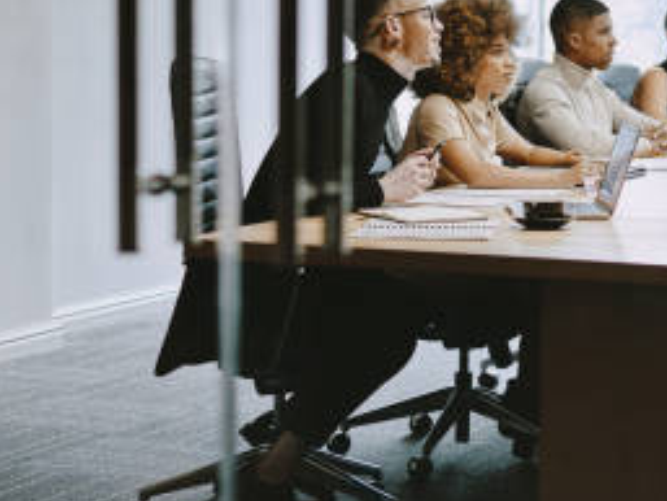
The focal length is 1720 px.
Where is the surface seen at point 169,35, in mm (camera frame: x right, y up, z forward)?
(-316, 416, 3305)

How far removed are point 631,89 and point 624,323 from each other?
111 cm

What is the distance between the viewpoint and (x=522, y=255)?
3.41 metres

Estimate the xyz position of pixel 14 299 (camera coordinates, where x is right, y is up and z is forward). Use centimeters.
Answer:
(-90, -14, 486)

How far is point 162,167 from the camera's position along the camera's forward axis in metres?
3.19

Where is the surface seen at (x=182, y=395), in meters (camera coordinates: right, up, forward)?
(-0.37, -0.36, 4.30)

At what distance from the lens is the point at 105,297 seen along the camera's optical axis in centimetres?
388

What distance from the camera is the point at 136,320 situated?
14.0ft

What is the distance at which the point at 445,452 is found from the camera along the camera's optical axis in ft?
14.7

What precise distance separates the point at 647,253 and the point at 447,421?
134 centimetres

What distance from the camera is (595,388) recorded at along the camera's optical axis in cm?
347

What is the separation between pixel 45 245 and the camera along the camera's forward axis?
15.2 feet

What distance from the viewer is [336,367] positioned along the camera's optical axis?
13.1ft

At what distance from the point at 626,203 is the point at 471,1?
3.08 feet

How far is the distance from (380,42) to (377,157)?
679 mm

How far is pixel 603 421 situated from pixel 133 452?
135cm

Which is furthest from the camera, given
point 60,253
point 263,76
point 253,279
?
point 60,253

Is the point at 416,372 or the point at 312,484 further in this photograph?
the point at 416,372

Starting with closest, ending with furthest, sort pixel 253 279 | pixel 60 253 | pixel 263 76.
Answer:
1. pixel 263 76
2. pixel 253 279
3. pixel 60 253

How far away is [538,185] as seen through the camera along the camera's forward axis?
182 inches

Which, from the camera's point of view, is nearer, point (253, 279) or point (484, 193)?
point (253, 279)

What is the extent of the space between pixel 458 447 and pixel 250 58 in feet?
5.48

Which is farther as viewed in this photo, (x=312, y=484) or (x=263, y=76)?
(x=312, y=484)
